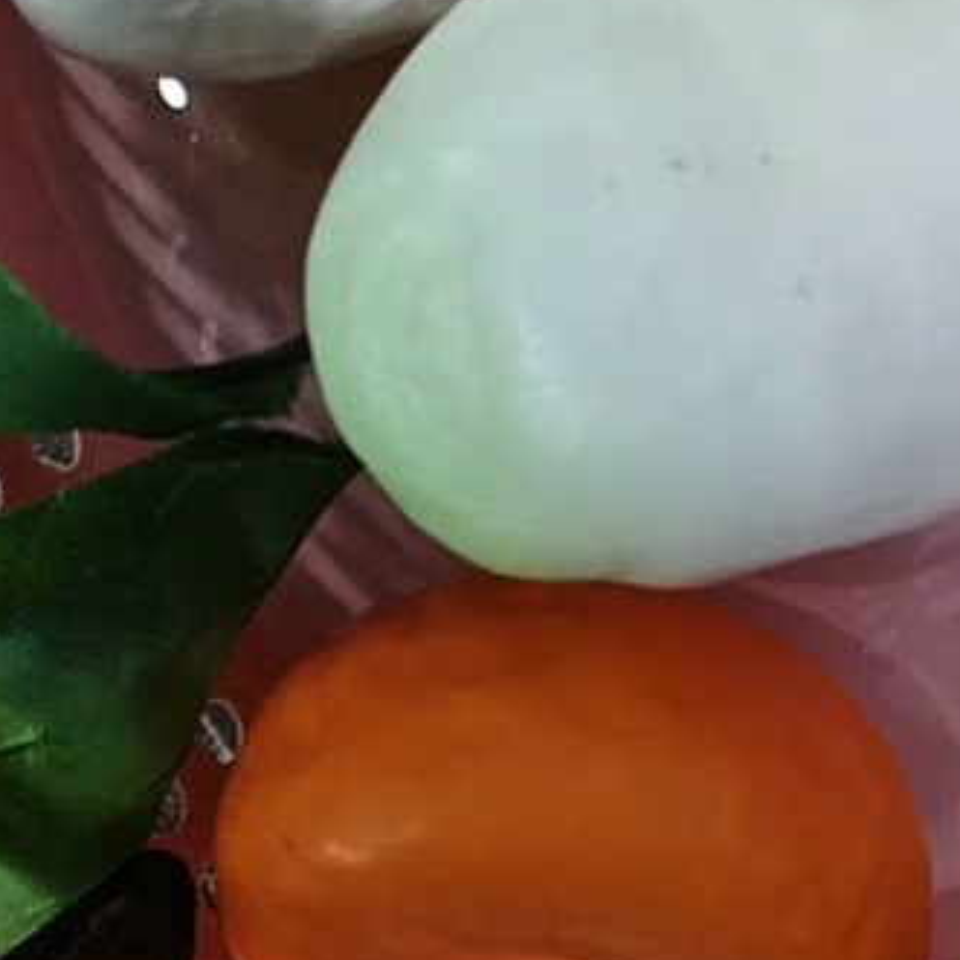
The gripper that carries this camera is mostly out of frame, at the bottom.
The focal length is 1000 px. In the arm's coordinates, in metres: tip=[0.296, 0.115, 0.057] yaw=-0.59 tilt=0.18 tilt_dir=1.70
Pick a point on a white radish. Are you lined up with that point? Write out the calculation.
White radish: pixel (955, 129)
Spot straight below the gripper: (611, 926)
Gap right in the picture ≈ 0.023 m
Gap up in the picture ≈ 0.078 m
Picture right, in the arm's axes = (cos(yaw), sin(yaw)) = (cos(-0.59), sin(-0.59)) = (0.831, -0.556)
Picture up, in the arm's axes = (-sin(yaw), cos(yaw)) = (0.556, 0.831)
Move = gap right * picture right + gap up * picture up = 0.023 * (0.831, -0.556) + 0.078 * (0.556, 0.831) = (0.062, 0.052) m
Goal = tip + move = (0.296, 0.115) + (0.062, 0.052) = (0.358, 0.167) m
Distance to move = sqrt(0.062^2 + 0.052^2) = 0.081 m
Lined up (within 0.02 m)? 0.081 >= 0.02, so no
